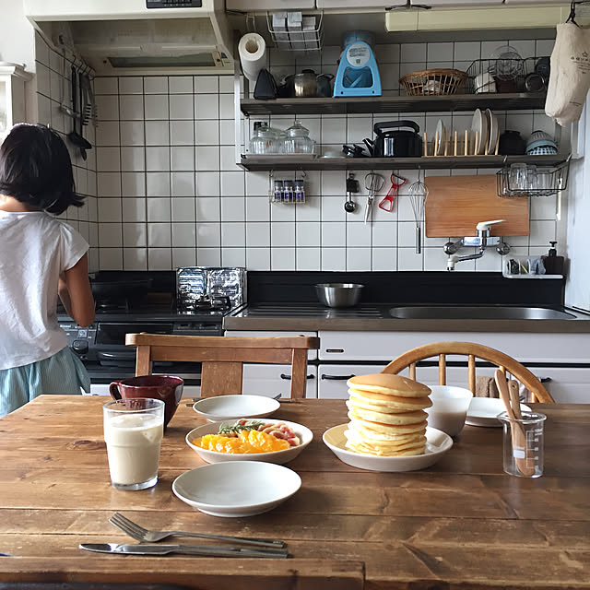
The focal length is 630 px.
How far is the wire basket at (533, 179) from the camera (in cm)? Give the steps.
Edges: (496, 183), (568, 175)
True span parallel to the image plane ≈ 33.8 cm
Apparent span = √((568 − 496)² + (183 − 175)²) = 72 px
Depth = focal length × true span / apparent span = 630 × 33.8 / 72 = 295.8 cm
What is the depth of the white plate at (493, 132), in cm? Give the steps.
Edges: (492, 111), (493, 154)
True span parallel to the image plane ≈ 19.9 cm
Apparent span = √((493 − 492)² + (154 − 111)²) = 43 px
Depth = focal length × true span / apparent span = 630 × 19.9 / 43 = 291.6 cm
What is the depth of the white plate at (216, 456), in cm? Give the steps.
Edges: (185, 437), (312, 441)
True span parallel to the image plane ≈ 19.5 cm
Apparent span = √((312 − 185)² + (441 − 437)²) = 127 px
Depth = focal length × true span / apparent span = 630 × 19.5 / 127 = 96.7 cm
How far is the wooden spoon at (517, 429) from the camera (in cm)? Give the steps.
Edges: (502, 369), (529, 476)
True span parallel to the image plane ≈ 16.7 cm
Apparent span = √((529 − 502)² + (476 − 369)²) = 110 px
Depth = focal length × true span / apparent span = 630 × 16.7 / 110 = 95.6 cm
